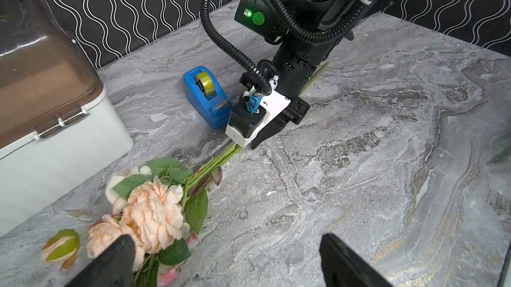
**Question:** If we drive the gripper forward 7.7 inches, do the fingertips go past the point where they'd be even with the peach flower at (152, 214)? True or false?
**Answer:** True

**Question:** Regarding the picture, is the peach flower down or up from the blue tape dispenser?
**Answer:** Down

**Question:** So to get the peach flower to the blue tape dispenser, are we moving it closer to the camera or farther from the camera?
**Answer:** Farther

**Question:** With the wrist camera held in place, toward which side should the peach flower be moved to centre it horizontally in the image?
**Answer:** Right

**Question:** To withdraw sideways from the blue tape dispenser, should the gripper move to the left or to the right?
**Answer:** Right

